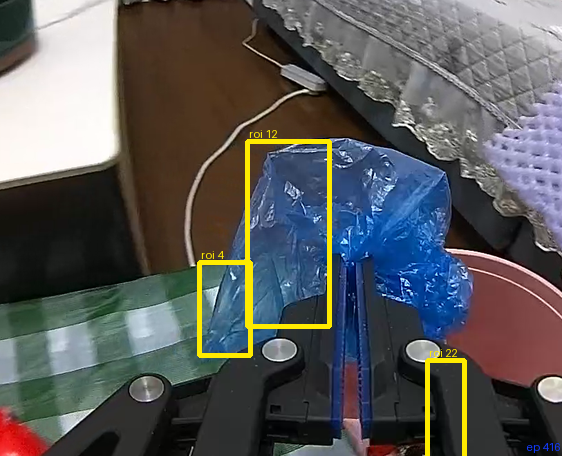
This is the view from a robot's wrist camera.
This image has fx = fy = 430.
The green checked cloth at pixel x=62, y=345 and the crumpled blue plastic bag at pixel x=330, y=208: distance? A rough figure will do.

approx 210 mm

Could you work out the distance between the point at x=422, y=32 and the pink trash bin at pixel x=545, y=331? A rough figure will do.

Roughly 561 mm.

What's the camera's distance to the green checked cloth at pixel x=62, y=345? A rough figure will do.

The depth is 240 mm.

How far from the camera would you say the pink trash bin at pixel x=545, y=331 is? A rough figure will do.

Depth: 332 mm.

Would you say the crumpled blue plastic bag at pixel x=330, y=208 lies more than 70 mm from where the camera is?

Yes.

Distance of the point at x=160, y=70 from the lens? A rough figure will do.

It's 1230 mm away.

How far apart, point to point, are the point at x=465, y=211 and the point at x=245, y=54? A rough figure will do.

Close to 965 mm.

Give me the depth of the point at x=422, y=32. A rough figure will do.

Depth: 666 mm.

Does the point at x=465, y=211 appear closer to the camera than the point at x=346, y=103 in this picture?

Yes.

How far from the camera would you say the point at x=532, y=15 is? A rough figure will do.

I'd say 539 mm.

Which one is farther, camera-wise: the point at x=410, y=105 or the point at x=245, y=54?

The point at x=245, y=54, by depth.

